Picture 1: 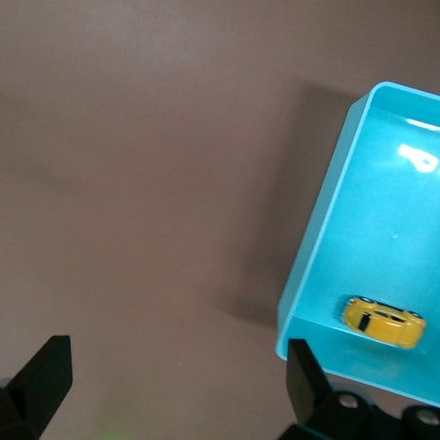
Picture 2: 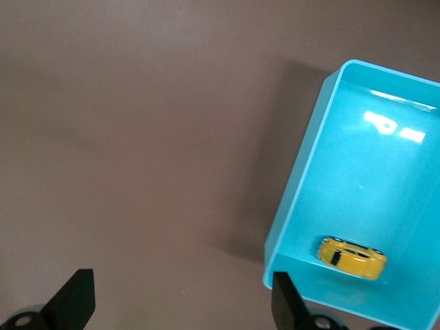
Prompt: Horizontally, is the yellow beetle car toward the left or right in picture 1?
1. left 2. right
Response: 2.

